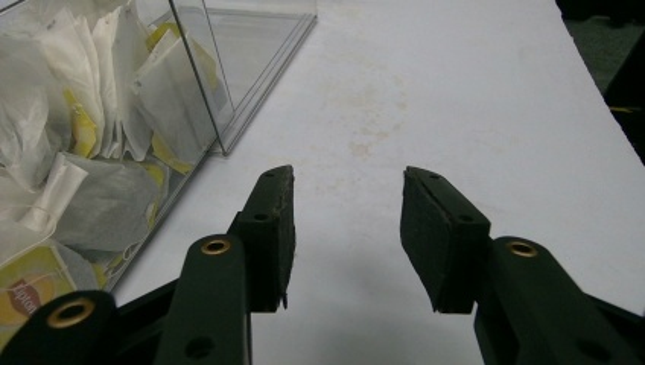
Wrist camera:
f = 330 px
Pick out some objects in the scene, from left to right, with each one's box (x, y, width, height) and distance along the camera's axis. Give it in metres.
1. clear plastic box: [0, 0, 316, 350]; 0.130 m
2. white tea bag: [0, 87, 55, 105]; 0.108 m
3. white tea bag: [0, 35, 71, 116]; 0.106 m
4. white tea bag: [20, 152, 68, 78]; 0.112 m
5. white tea bag: [37, 8, 68, 149]; 0.128 m
6. white tea bag: [53, 154, 105, 97]; 0.130 m
7. white tea bag: [93, 2, 59, 159]; 0.118 m
8. white tea bag: [132, 30, 82, 136]; 0.145 m

